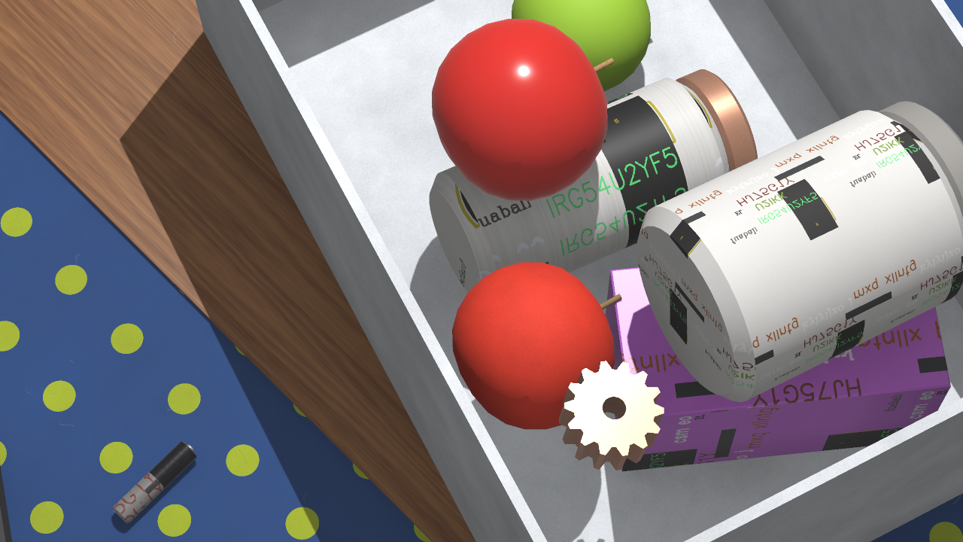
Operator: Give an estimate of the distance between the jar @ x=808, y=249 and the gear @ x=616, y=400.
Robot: 10.6 centimeters.
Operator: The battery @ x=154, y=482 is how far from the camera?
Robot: 103.6 centimeters.
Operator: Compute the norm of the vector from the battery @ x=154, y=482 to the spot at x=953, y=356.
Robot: 37.6 centimeters.
